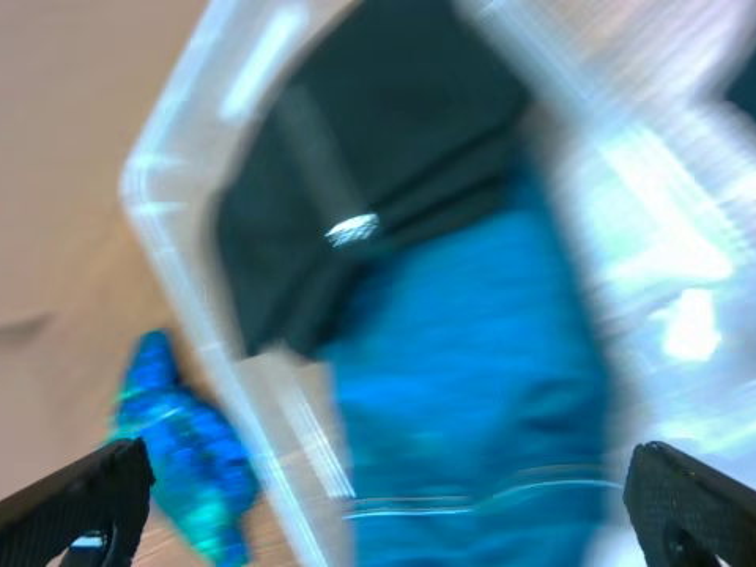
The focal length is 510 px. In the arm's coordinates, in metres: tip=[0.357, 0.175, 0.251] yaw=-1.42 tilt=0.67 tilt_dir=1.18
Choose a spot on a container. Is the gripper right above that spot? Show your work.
Container: at (750, 386)
Where the gripper would land: (633, 305)
Gap right in the picture ≈ 0.061 m
Gap up in the picture ≈ -0.039 m
Picture right, in the arm's axes = (cos(yaw), sin(yaw)) = (cos(-1.42), sin(-1.42)) = (0.150, -0.989)
Picture up, in the arm's axes = (-sin(yaw), cos(yaw)) = (0.989, 0.150)
Move = gap right × picture right + gap up × picture up = 0.061 × (0.150, -0.989) + (-0.039) × (0.989, 0.150) = (-0.029, -0.066) m
New position = tip + move = (0.357, 0.175) + (-0.029, -0.066) = (0.328, 0.109) m
Length of the move = √((-0.029)² + (-0.066)²) = 0.072 m
Lined up (within 0.02 m)? 0.072 ≥ 0.02, so no
